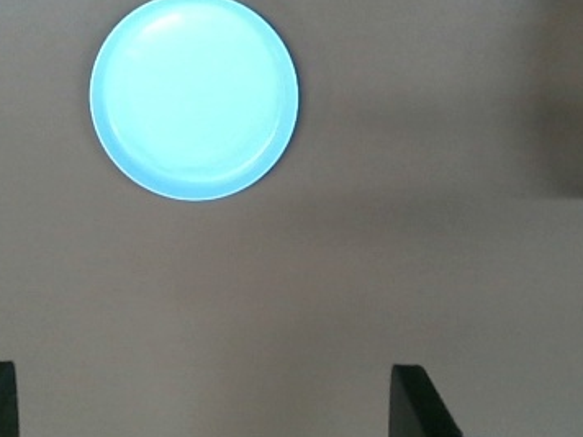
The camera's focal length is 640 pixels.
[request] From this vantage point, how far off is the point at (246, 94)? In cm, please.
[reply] 56.9 cm
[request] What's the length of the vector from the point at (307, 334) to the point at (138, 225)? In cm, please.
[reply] 19.9 cm
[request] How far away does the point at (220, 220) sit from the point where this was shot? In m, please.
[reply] 0.605 m
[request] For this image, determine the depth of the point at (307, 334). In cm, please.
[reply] 64.6 cm
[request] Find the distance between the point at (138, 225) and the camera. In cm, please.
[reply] 60.1 cm
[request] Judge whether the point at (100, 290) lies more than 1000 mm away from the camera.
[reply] No
